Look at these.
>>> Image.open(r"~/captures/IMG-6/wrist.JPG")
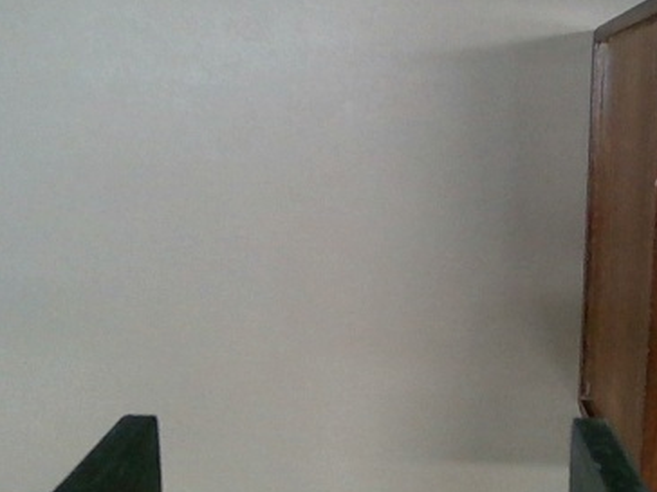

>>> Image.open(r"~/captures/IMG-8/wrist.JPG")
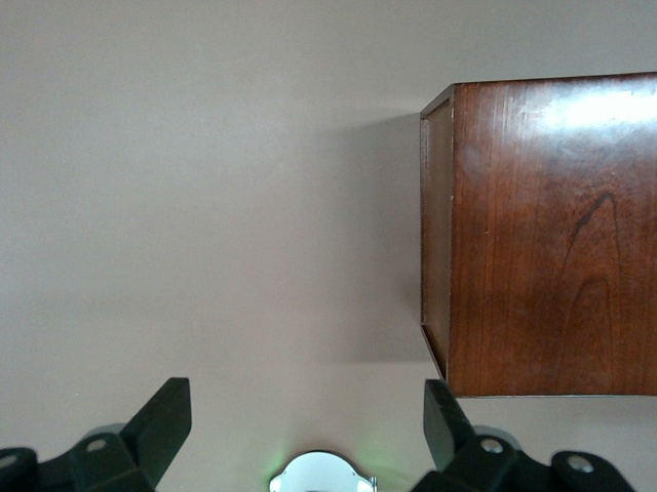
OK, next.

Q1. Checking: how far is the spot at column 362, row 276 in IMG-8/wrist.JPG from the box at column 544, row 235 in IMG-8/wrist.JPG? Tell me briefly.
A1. About 30.1 cm.

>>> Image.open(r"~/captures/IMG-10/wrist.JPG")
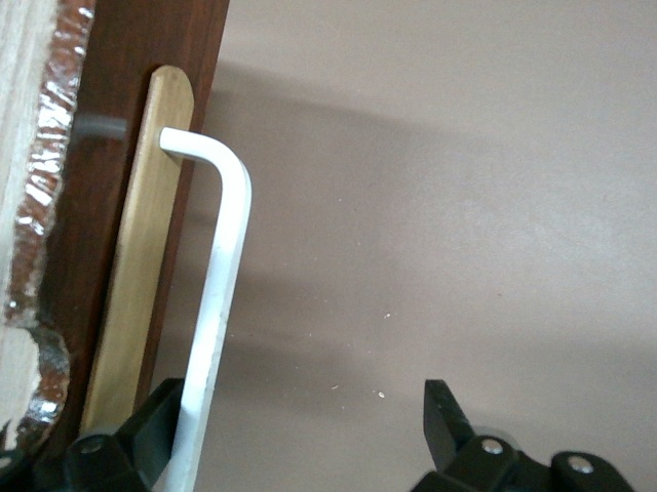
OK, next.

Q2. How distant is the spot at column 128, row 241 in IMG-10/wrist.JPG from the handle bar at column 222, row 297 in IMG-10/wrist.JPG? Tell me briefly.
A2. Roughly 3.4 cm in a straight line.

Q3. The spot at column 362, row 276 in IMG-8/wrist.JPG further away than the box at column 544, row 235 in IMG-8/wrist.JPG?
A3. yes

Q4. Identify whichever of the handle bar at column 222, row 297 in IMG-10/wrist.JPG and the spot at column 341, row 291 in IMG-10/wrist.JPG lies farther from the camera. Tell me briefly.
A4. The spot at column 341, row 291 in IMG-10/wrist.JPG, by depth.

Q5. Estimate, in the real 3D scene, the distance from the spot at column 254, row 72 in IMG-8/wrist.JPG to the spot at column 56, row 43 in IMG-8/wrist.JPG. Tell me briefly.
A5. I get 31.3 cm.

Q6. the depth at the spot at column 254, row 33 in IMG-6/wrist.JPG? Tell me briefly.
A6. About 63.6 cm.

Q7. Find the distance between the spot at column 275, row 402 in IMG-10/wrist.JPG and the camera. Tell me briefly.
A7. It's 28.4 cm away.

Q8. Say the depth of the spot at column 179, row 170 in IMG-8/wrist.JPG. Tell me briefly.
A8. Maybe 64.1 cm.

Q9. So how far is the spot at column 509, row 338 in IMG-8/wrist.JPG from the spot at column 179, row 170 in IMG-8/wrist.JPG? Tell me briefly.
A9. It comes to 53.9 cm.

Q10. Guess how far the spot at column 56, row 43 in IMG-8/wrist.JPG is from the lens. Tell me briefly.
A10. Its depth is about 61.3 cm.

